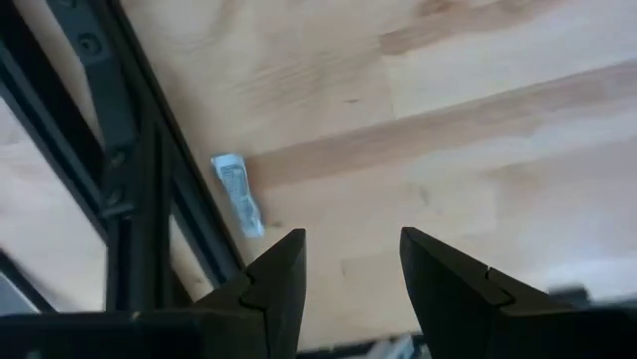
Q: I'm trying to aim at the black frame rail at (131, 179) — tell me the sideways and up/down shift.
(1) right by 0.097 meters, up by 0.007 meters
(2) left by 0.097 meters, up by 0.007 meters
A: 2
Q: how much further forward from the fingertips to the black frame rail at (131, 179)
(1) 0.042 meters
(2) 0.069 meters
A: 1
